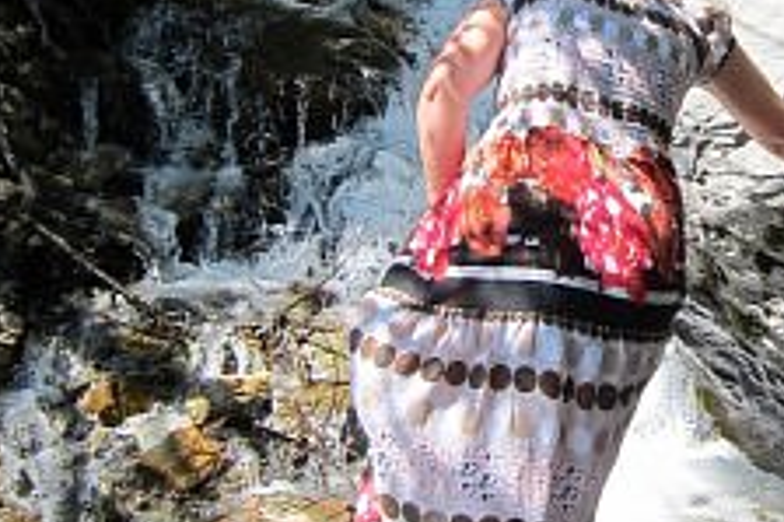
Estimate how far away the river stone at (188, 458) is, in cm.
541.8
